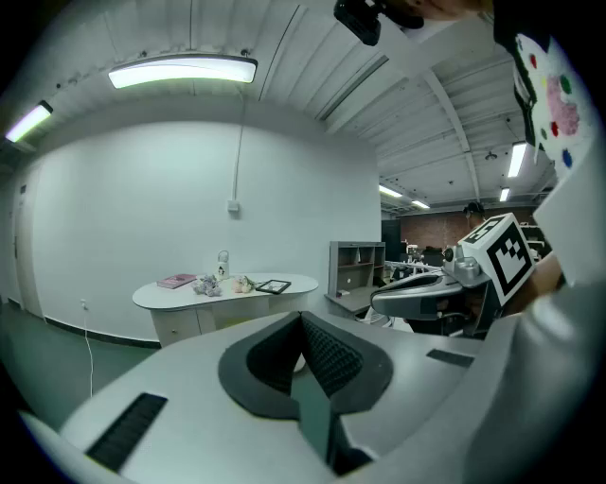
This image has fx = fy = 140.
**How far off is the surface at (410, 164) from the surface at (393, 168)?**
Around 0.35 m.

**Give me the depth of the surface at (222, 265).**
Roughly 0.96 m.

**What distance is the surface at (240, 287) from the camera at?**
I'd say 0.75 m.

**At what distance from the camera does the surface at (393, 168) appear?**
It's about 2.44 m away.

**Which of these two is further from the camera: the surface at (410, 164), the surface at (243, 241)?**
The more distant is the surface at (410, 164).

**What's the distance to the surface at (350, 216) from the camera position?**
Roughly 1.66 m from the viewpoint.

